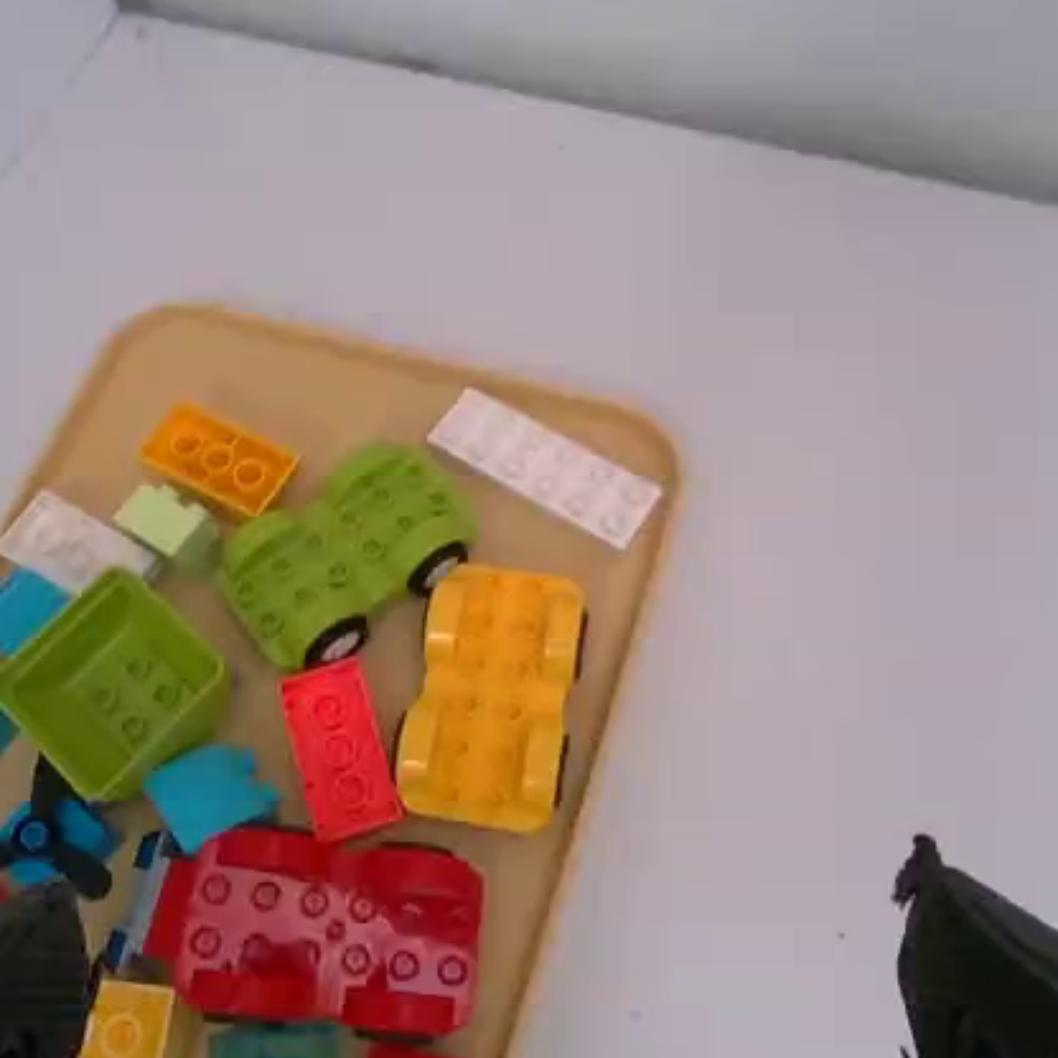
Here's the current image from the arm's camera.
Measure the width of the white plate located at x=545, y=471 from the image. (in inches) Looks like 1.3 in.
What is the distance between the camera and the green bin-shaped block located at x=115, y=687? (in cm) The camera is 36.6 cm from the green bin-shaped block located at x=115, y=687.
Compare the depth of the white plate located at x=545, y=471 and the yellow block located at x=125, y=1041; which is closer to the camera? The yellow block is closer to the camera.
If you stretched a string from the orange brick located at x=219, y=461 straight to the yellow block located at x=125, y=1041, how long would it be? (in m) 0.216 m
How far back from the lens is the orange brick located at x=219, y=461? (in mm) The orange brick located at x=219, y=461 sits about 409 mm away.
